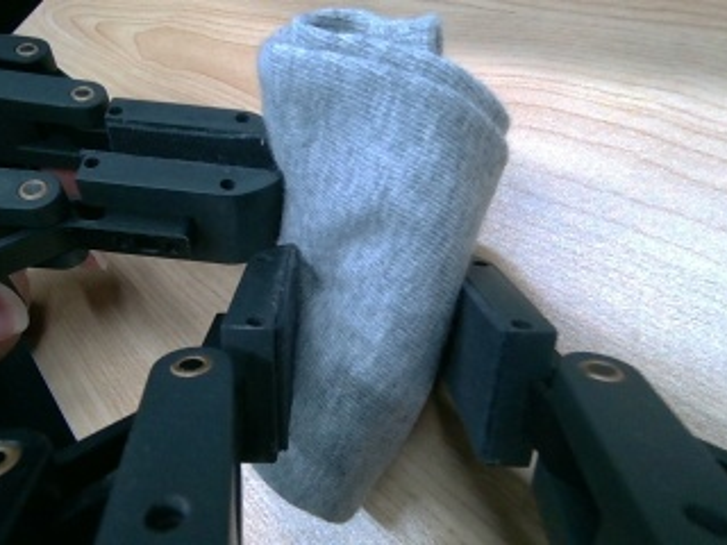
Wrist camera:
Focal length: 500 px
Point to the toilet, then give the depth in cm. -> No toilet visible
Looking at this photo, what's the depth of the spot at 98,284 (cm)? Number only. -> 17.3
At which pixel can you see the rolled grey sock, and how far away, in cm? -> 380,228, 8.0 centimetres
